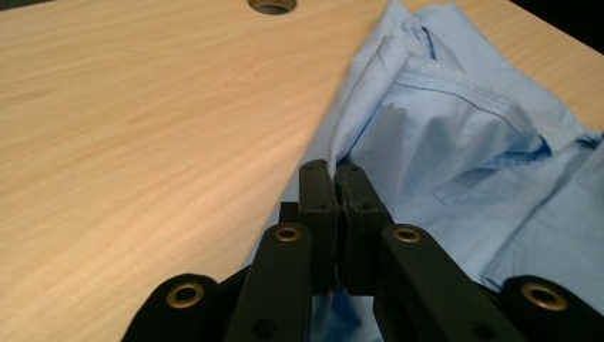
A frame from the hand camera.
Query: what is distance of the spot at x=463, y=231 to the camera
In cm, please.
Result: 18.5 cm
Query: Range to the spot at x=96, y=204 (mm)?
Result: 174 mm
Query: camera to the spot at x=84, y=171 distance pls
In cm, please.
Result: 18.5 cm
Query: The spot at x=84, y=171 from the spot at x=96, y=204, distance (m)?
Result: 0.026 m
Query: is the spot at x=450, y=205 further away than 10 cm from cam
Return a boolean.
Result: true
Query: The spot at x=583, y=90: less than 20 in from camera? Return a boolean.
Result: true
